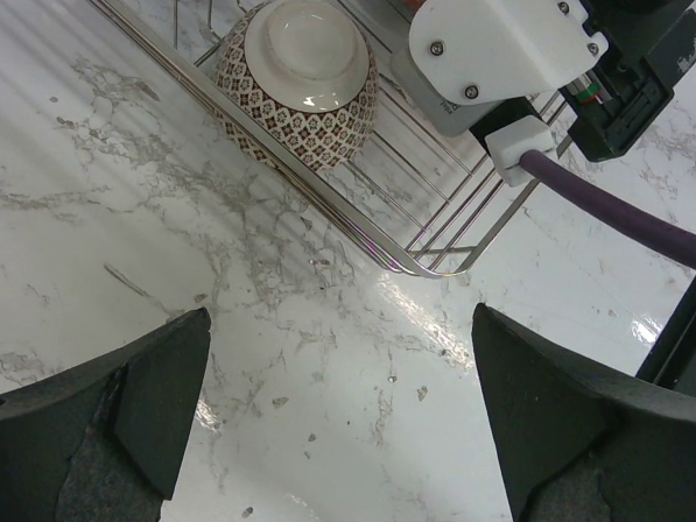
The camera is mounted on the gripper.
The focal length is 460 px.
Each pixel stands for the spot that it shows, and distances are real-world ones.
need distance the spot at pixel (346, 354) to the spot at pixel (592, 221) 241 mm
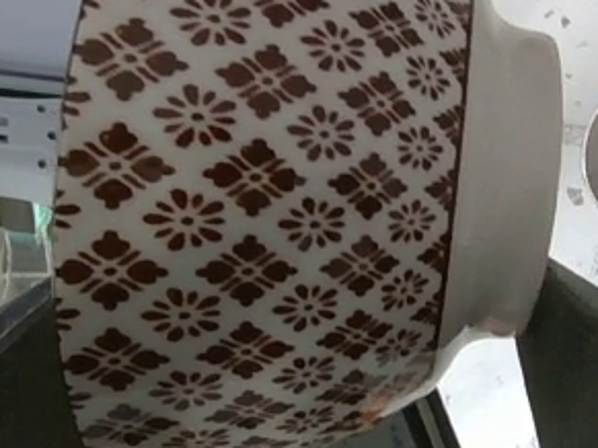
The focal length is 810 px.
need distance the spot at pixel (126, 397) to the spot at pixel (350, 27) 55 mm
